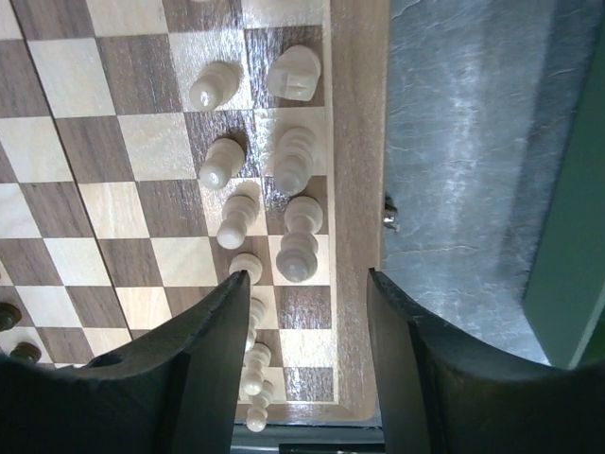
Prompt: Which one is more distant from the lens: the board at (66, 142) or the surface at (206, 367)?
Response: board at (66, 142)

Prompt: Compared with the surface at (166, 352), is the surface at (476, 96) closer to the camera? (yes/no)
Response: No.

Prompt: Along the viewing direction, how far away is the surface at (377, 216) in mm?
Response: 192

